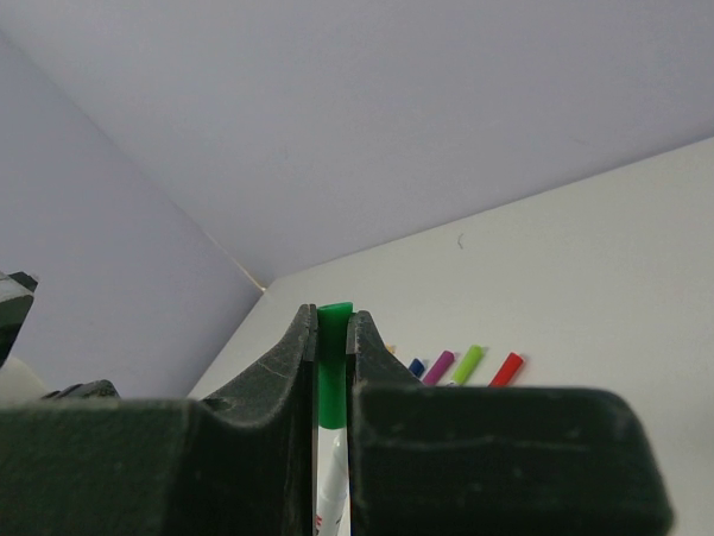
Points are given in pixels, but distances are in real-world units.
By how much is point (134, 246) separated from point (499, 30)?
0.70 metres

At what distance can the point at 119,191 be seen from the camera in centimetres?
85.9

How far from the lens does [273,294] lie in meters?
0.92

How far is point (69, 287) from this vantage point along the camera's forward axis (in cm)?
76.7

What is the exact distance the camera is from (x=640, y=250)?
0.41 meters

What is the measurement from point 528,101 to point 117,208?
2.351ft

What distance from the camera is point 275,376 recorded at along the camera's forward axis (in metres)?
0.09

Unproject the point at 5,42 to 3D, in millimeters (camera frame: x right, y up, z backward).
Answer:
(-593, 381, -779)

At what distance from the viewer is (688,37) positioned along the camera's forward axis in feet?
1.40

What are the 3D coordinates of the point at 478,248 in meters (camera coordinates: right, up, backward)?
(0.151, 0.024, -0.582)

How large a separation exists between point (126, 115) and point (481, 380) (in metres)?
0.75

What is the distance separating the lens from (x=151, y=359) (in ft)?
2.74

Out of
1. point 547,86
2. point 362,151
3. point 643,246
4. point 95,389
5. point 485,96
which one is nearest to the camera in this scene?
point 95,389

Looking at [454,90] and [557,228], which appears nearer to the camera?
[557,228]

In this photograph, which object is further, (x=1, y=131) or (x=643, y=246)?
(x=1, y=131)

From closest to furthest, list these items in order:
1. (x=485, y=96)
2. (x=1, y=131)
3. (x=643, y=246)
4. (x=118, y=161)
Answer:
(x=643, y=246) < (x=485, y=96) < (x=1, y=131) < (x=118, y=161)

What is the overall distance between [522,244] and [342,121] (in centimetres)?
29.3

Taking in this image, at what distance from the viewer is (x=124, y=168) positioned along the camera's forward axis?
0.88 metres

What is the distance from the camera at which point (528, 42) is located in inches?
19.01

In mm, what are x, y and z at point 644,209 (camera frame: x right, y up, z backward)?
(281, 57, -450)

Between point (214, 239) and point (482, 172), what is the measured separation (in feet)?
1.93

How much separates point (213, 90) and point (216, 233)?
0.33 m

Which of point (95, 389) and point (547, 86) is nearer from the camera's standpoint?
point (95, 389)
